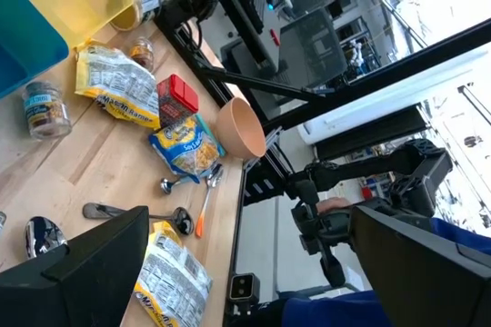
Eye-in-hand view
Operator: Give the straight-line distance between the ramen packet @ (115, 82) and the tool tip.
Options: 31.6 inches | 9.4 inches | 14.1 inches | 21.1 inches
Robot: 14.1 inches
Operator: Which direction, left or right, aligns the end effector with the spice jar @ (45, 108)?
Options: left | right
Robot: left
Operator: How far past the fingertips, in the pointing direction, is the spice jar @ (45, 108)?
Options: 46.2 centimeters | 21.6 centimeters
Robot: 21.6 centimeters
